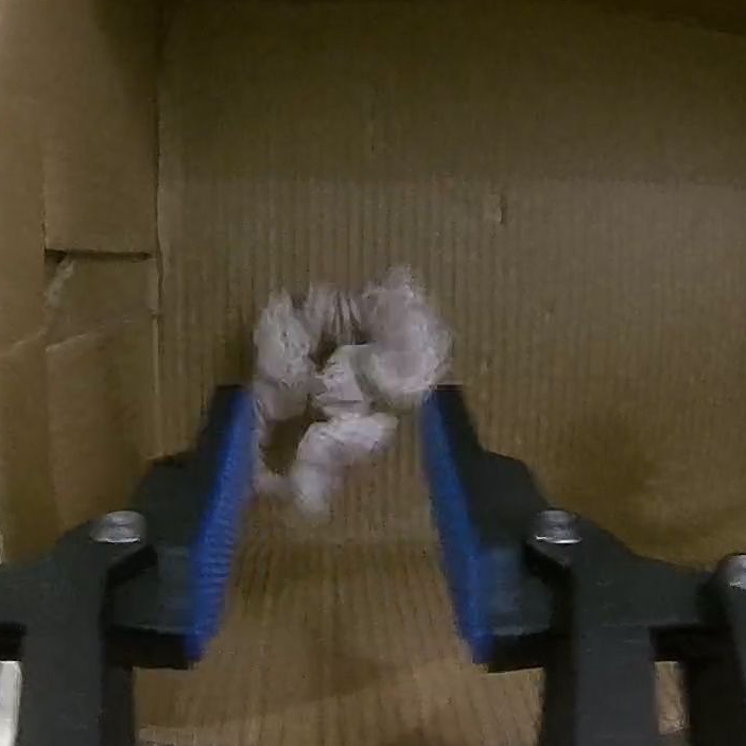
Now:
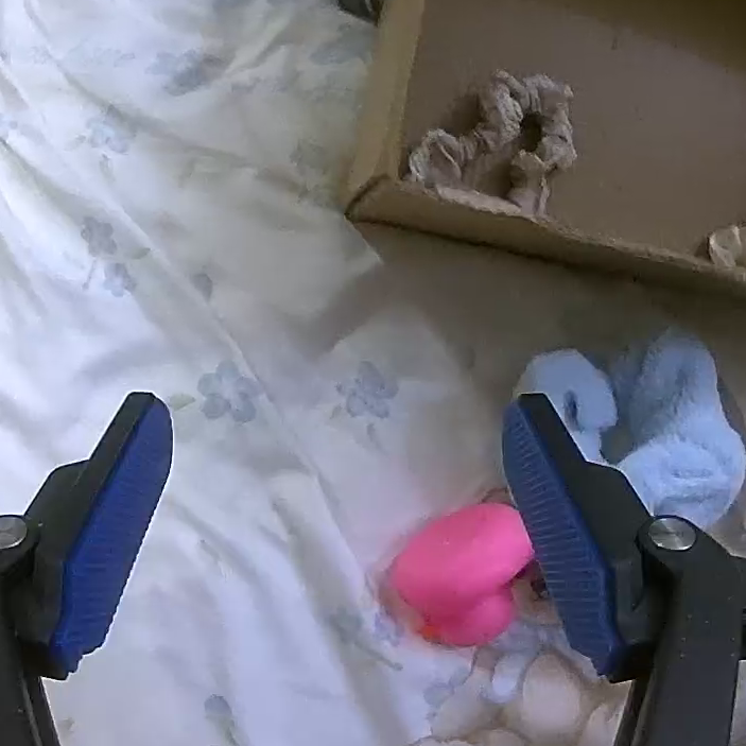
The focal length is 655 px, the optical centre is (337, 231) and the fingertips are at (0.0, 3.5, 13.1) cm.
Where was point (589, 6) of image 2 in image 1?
[453, 152]
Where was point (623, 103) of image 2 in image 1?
[526, 290]
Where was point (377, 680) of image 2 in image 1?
out of view
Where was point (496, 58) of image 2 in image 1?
[298, 277]
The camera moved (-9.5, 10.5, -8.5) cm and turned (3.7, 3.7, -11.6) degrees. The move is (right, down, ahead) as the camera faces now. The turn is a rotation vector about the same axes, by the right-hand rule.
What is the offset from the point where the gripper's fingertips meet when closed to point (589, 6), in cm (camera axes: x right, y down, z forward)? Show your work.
Same point in image 1: (453, 152)
Lens distortion: too large to triangulate
Depth by eye ≈ 28.5 cm
Right of the camera ≈ 12.1 cm
Down from the camera ≈ -10.8 cm
Offset = (right, down, depth) - fingertips = (12.1, -10.8, 28.5) - (0.0, 3.5, 13.1) = (12.1, -14.3, 15.4) cm
Between the fingers? no
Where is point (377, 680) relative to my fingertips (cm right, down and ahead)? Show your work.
Same point in image 1: out of view, so can't triangulate
Depth by eye ≈ 18.1 cm
Right of the camera ≈ 1.3 cm
Down from the camera ≈ 15.0 cm
Offset = (right, down, depth) - fingertips = (1.3, 15.0, 18.1) - (0.0, 3.5, 13.1) = (1.3, 11.5, 5.0) cm
Between the fingers? no
